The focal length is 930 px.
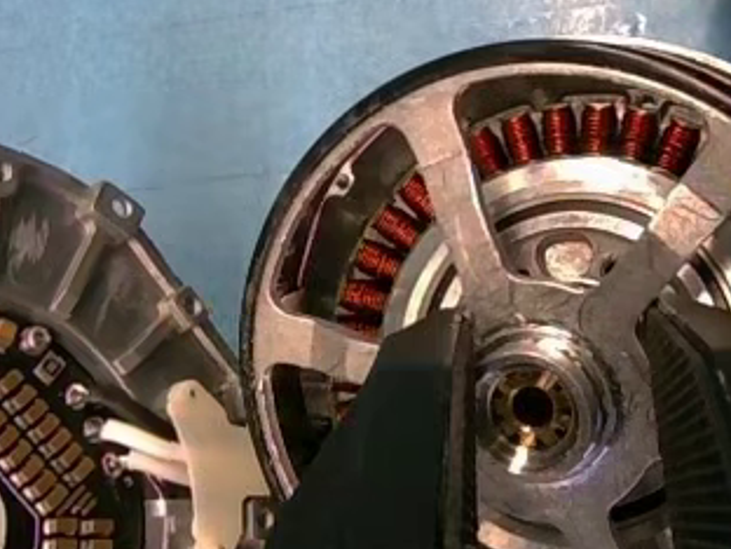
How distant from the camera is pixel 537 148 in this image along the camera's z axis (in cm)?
11.1

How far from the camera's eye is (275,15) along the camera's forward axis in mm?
191

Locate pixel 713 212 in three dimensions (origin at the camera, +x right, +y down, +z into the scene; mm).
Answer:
(39, -7, 99)

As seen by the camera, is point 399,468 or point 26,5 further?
point 26,5

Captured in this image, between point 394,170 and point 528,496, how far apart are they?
4.3 cm

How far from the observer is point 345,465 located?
0.076 meters

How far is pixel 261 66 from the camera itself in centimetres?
19.0

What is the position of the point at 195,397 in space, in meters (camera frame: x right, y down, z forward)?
(-0.023, 0.017, 0.130)

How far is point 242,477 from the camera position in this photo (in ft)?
0.429

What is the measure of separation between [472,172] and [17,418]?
0.206ft

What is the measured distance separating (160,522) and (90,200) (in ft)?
0.143

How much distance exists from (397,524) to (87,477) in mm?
66

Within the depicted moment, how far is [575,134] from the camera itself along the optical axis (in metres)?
0.109

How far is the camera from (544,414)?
10.5 cm

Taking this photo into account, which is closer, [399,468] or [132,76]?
[399,468]

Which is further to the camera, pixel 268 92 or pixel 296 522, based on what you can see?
pixel 268 92

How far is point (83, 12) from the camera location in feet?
0.674

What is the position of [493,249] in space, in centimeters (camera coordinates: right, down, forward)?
(1.5, -0.3, 10.6)

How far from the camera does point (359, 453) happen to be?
0.076 m

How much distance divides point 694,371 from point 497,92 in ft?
0.142

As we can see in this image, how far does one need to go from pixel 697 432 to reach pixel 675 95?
0.129 ft

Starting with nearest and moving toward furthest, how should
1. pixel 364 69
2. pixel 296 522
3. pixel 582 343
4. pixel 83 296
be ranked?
pixel 296 522, pixel 582 343, pixel 83 296, pixel 364 69

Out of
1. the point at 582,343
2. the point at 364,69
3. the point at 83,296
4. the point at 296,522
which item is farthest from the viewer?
the point at 364,69
